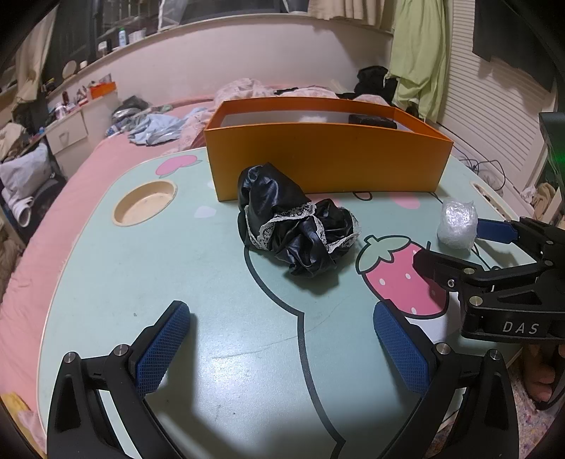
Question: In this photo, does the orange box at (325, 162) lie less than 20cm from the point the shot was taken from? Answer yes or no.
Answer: Yes

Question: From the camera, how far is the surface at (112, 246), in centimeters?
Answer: The surface at (112, 246) sits about 14.3cm away.

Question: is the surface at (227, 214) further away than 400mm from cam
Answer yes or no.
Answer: No

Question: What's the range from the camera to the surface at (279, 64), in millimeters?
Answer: About 972mm.

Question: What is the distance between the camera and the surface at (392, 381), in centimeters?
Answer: Somewhere near 8.3cm.

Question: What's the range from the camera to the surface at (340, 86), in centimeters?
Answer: Roughly 106.0cm.

